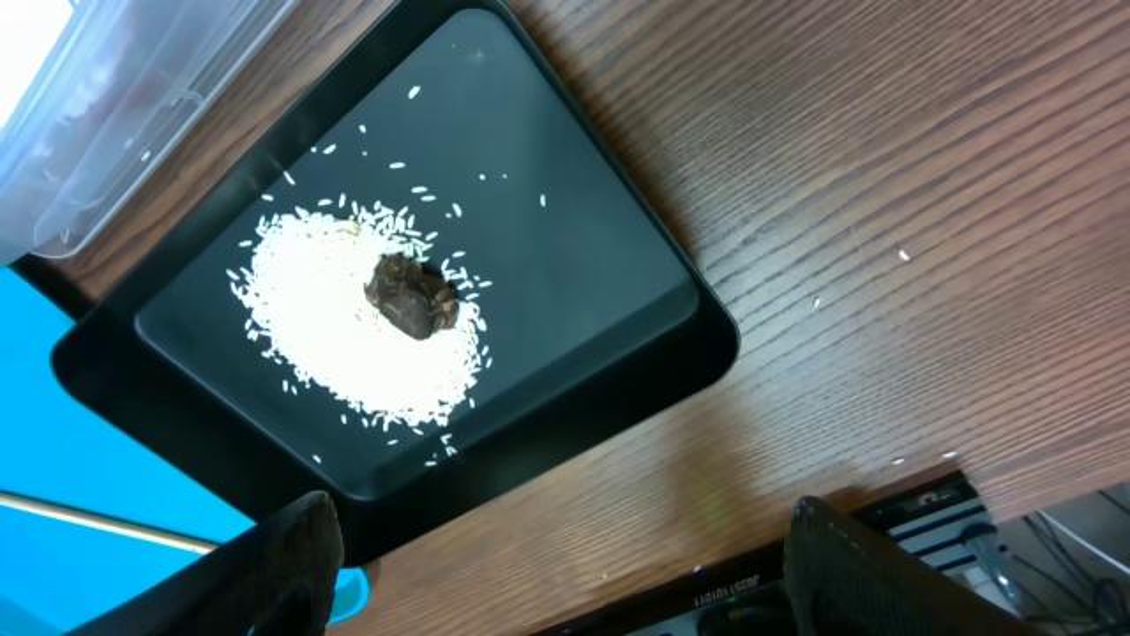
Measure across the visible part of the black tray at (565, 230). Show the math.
True size ≈ 20.2 cm
Edge pixels: (251, 148), (500, 493)
Size in pixels = √((500 - 251)² + (493 - 148)²) = 425 px
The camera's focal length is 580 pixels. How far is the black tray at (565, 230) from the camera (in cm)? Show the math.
Depth = focal length × true size / size in pixels = 580 × 20.2 / 425 = 27.6 cm
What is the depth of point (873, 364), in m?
0.29
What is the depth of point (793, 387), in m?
0.30
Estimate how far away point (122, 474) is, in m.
0.35
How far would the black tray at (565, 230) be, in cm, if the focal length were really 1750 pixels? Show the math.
Depth = focal length × true size / size in pixels = 1750 × 20.2 / 425 = 83.2 cm
